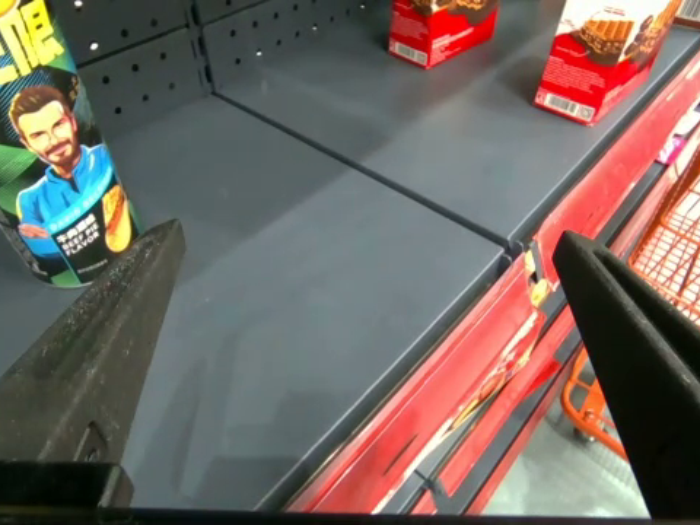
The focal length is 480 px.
> Which is at less depth: the point at <556, 220> or the point at <177, 391>? Tell me briefly.
The point at <177, 391>, by the look of it.
> Which is at less depth: the point at <381, 70> or the point at <9, 490>? Tell me briefly.
The point at <9, 490>, by the look of it.
> Which is at less depth: the point at <620, 371> or the point at <518, 257>? Tell me briefly.
The point at <620, 371>, by the look of it.
> Does the gap between the lens and the point at <273, 280> exceed 20 in?
No.
> I need the actual distance from the point at <177, 391> to the point at <273, 280>, not the on-screen one. Tell me briefly.
Straight line: 3.2 in.
> Let me check the distance from the point at <620, 371> to the point at <518, 257>. Tell me briefly.
I'd say 8.2 in.
